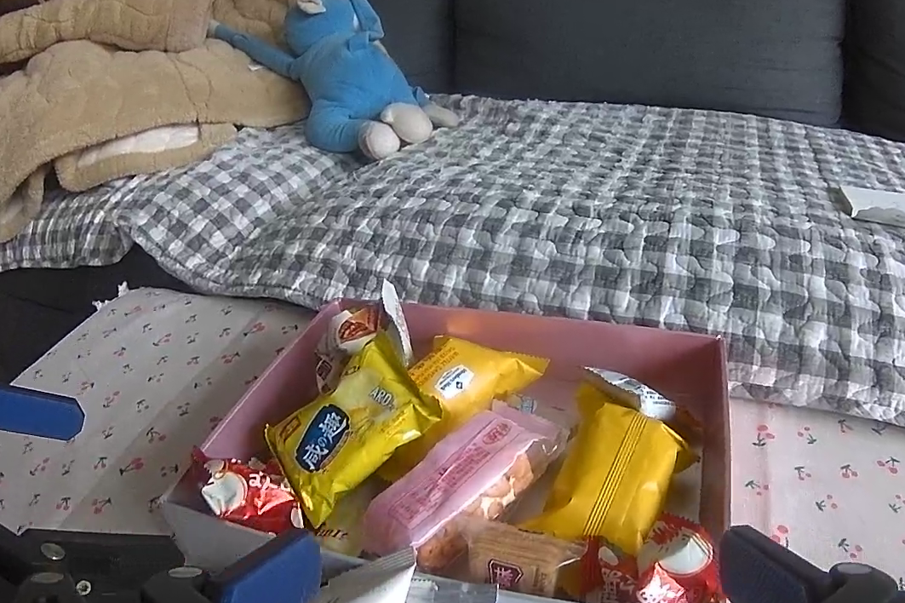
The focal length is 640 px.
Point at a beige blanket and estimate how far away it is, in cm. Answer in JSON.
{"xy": [63, 39], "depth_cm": 63.9}
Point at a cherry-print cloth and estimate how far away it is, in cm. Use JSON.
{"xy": [157, 365], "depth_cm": 44.0}
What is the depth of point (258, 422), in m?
0.337
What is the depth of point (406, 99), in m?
0.753
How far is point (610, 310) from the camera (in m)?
0.409
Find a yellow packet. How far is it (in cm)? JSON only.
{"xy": [328, 446], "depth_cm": 29.1}
